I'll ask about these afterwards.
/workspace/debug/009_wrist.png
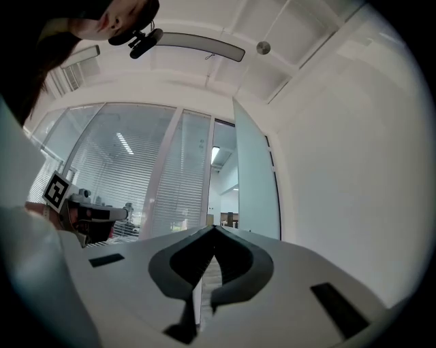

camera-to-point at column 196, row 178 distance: 0.91m
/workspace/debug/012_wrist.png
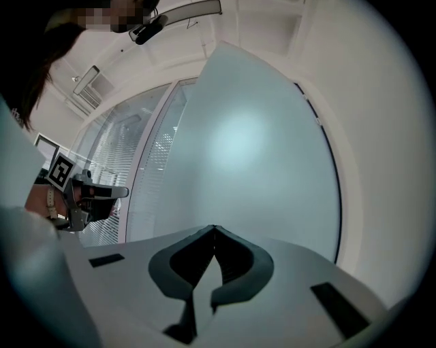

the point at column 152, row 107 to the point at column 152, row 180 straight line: 0.75m
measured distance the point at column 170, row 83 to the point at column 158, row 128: 0.73m
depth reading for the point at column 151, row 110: 0.78m
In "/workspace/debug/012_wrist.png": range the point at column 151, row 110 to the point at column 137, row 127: 0.21m
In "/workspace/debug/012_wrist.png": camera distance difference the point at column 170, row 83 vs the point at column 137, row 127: 0.16m
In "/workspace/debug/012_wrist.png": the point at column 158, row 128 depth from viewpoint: 0.68m
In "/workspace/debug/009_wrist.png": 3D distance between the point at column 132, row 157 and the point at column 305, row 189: 1.88m
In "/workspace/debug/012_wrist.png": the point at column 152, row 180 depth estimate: 0.57m
